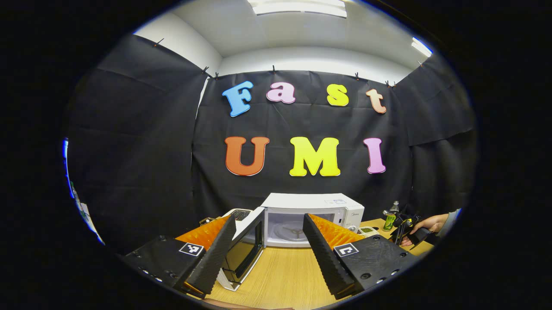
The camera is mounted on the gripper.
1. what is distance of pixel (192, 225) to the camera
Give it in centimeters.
Roughly 75.6 cm from the viewpoint.
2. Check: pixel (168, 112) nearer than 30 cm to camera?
no
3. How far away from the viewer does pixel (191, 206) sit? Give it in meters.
Depth: 0.796 m.
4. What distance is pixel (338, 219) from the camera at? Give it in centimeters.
Roughly 40.1 cm from the viewpoint.
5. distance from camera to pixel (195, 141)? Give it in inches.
Estimated at 35.2 in.
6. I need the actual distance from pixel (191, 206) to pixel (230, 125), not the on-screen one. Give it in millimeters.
It's about 723 mm.
